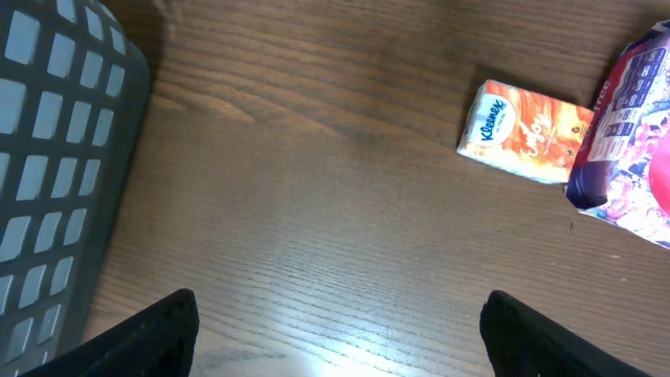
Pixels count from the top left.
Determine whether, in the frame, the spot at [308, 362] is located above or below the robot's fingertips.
below
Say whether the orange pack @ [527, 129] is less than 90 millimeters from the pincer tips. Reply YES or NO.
NO
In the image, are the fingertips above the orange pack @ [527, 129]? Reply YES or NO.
NO
